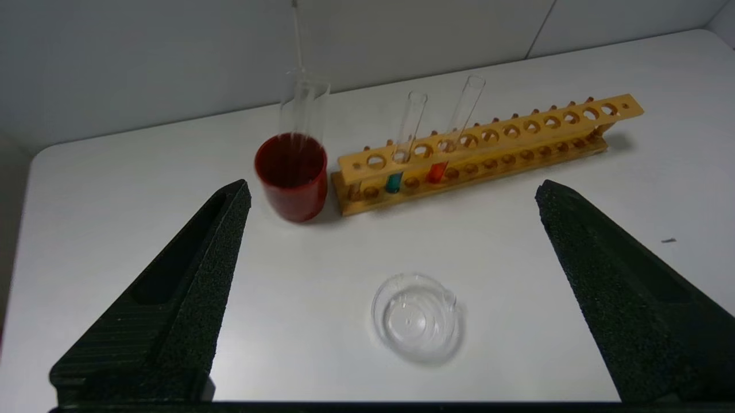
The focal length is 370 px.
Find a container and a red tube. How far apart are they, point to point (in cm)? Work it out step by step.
Container: at (416, 316), depth ≈ 43.0 cm
Red tube: at (440, 168), depth ≈ 48.1 cm
Offset across the image ≈ 18.1 cm
Depth offset = 48.1 - 43.0 = 5.1 cm
Total distance = sqrt(offset across the image^2 + depth offset^2) = sqrt(18.1^2 + 5.1^2) = 18.8 cm
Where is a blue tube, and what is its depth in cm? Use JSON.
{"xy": [396, 172], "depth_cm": 43.1}
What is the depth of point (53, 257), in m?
0.458
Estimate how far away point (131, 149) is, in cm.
53.4
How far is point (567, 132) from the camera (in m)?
0.473
